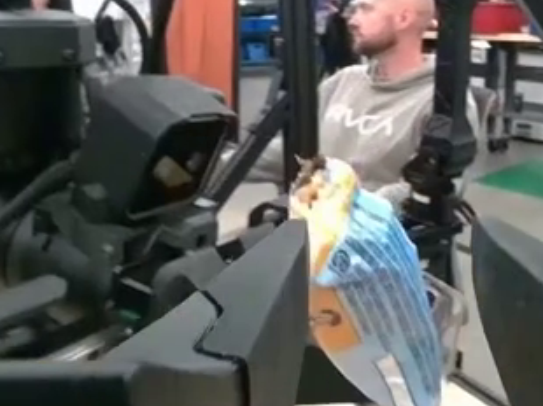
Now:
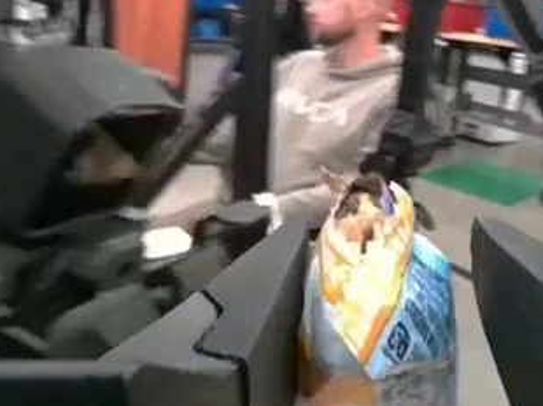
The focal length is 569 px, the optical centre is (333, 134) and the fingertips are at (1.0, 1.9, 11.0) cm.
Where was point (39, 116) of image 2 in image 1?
[134, 126]
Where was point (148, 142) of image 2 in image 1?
[212, 144]
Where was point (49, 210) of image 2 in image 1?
[145, 199]
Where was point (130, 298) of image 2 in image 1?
[208, 257]
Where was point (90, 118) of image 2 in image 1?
[169, 126]
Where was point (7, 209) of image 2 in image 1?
[114, 199]
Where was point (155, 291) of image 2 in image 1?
[222, 263]
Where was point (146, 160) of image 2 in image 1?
[212, 158]
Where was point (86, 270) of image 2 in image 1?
[173, 240]
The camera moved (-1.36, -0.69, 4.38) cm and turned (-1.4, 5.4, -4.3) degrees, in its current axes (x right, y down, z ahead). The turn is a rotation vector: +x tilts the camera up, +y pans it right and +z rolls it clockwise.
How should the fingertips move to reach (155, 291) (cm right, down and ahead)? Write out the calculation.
Same point in image 1: (222, 263)
Lens distortion: small
Without the rotation = (222, 263) rotated by (1.4, -5.4, 4.3) degrees = (157, 241)
Disparity in y = 241 − 291 = -50 px
Pixels from centre = 241 − 134 = 107 px
Depth = (focal length × move down − pixels from centre × move ahead) / disparity = (569 × (-0.69) − 107 × 4.38) / (-50) = (-392.61 − 468.66) / (-50) = -861.27 / (-50) = 17.2 cm
Right of the camera = (x − centre x) × depth / focal length = (155 − 333) × 17.2 / 569 = -5.4 cm
Down from the camera = (y − centre y) × depth / focal length = (291 − 134) × 17.2 / 569 = 4.7 cm
From the fingertips = (right, down, depth) − fingertips = (-5.4, 4.7, 17.2) − (1.0, 1.9, 11.0) = (-6.4, 2.8, 6.2) cm
Between the fingers? no
